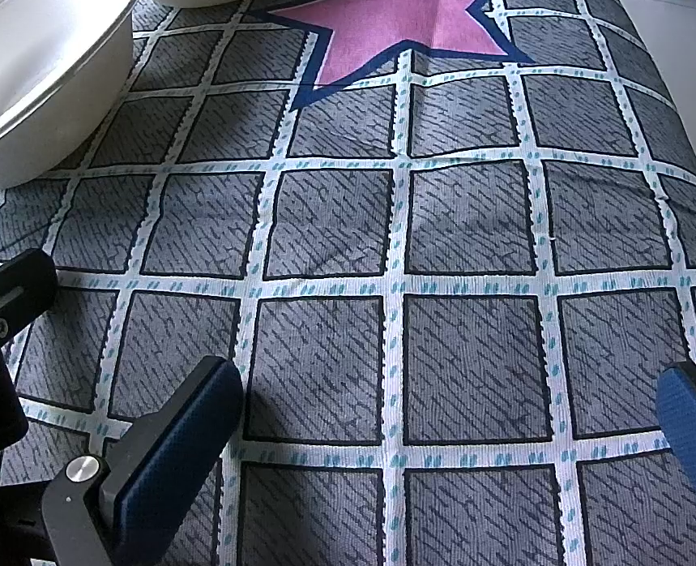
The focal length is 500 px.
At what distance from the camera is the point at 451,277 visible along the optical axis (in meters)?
0.125

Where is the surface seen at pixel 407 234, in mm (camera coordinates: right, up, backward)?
(16, 13, -132)

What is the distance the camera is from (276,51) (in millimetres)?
179

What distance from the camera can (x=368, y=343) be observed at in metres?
0.121

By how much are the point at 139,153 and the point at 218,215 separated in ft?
0.149

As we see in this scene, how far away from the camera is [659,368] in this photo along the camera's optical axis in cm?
10.5

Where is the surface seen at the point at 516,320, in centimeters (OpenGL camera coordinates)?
(4.1, -1.0, -11.7)

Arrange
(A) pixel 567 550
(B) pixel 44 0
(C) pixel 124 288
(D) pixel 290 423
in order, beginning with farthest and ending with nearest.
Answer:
(B) pixel 44 0 > (C) pixel 124 288 > (D) pixel 290 423 > (A) pixel 567 550

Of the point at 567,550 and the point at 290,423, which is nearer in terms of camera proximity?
the point at 567,550

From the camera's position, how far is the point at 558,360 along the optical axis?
0.111 meters

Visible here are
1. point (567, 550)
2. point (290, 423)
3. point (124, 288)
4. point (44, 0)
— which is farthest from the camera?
point (44, 0)

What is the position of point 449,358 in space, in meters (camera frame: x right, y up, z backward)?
(0.023, -0.018, -0.116)

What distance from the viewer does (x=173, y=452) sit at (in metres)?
0.085

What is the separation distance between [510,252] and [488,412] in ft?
0.140

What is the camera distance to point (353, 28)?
0.181 meters

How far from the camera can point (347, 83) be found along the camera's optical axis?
0.542 ft

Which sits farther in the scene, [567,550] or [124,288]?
[124,288]

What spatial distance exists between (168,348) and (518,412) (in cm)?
8.8

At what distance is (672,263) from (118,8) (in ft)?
0.605

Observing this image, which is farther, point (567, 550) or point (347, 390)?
point (347, 390)

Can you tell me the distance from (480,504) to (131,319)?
100 millimetres

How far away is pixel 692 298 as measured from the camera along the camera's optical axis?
111 mm

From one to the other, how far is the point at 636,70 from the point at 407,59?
0.088 meters
